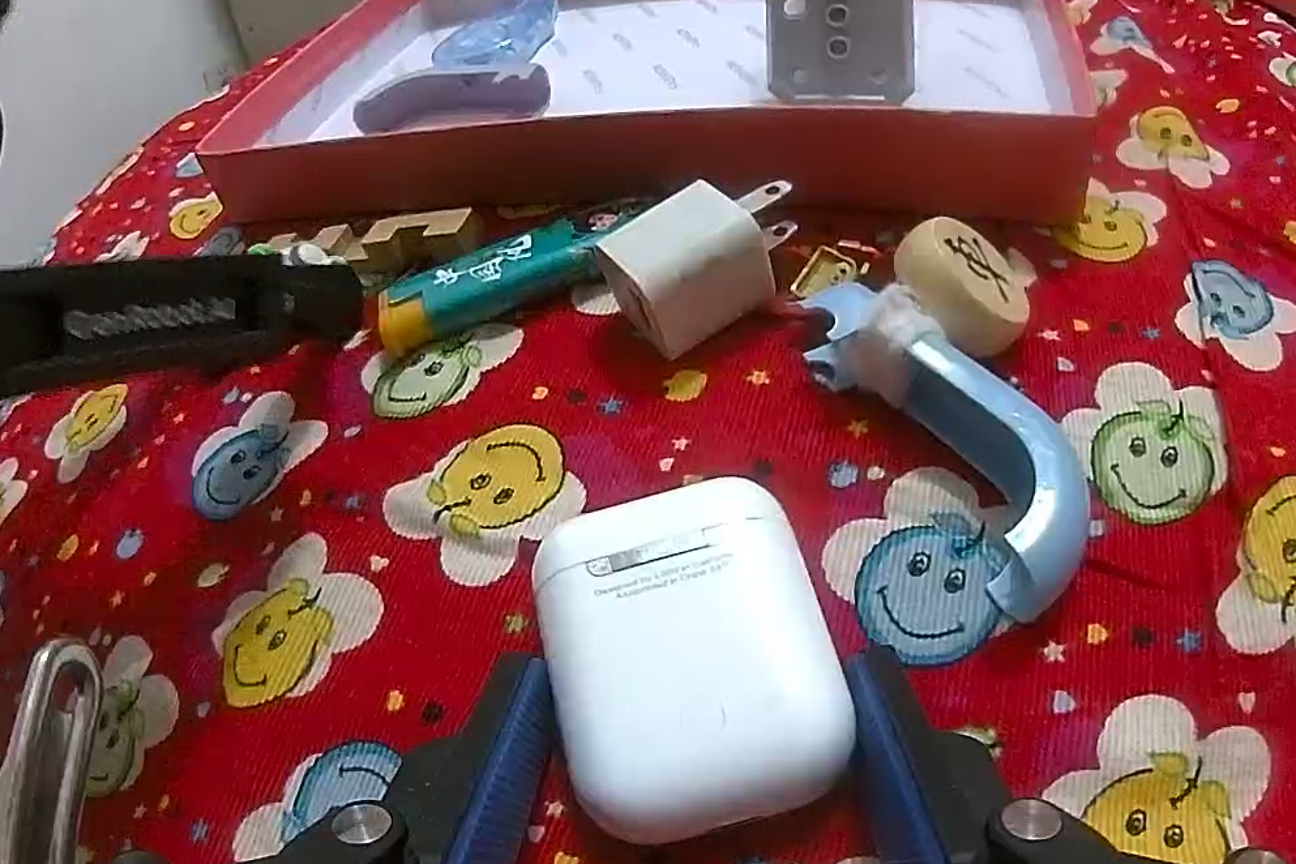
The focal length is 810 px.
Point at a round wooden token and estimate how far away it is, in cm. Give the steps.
Pixel: (972, 290)
Opposite edges: (916, 226), (1015, 340)
Apparent size = √((1015 - 916)² + (340 - 226)²) = 151 px
Physical size ≈ 3.0 cm
Depth = focal length · physical size / apparent size = 810 · 3.0 / 151 = 16.1 cm
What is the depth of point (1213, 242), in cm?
17.3
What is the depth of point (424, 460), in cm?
16.6
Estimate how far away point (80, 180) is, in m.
1.051
